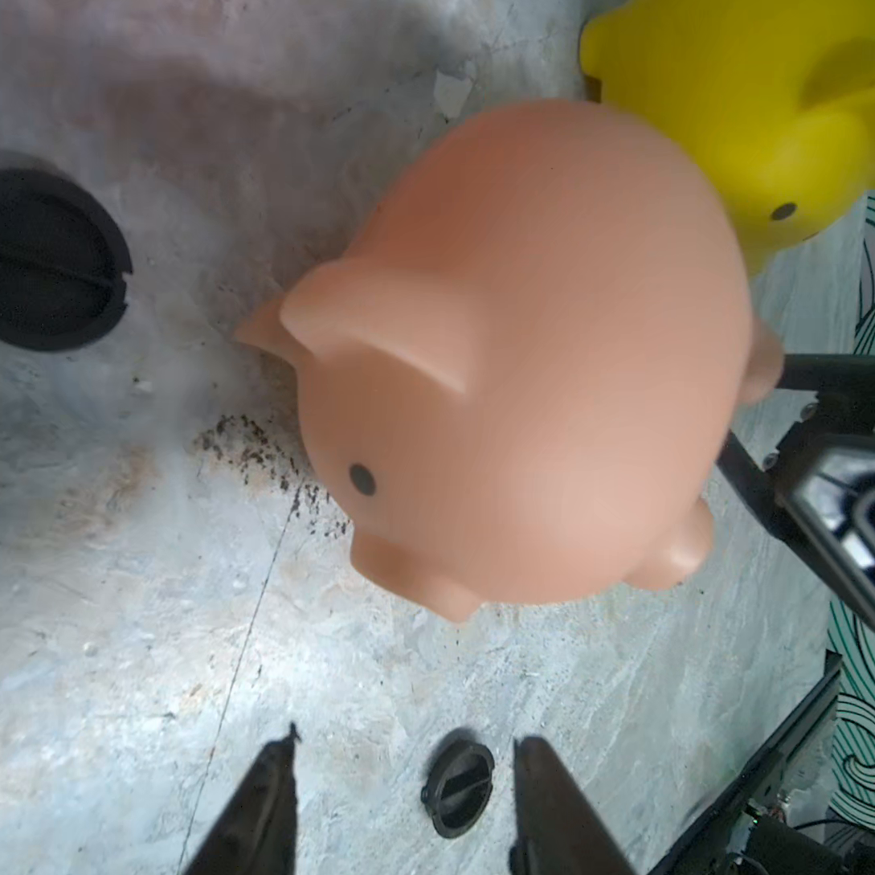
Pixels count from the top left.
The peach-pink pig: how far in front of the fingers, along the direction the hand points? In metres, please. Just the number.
0.028
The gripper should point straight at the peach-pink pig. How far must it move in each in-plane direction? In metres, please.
0.021 to the right, then 0.059 up
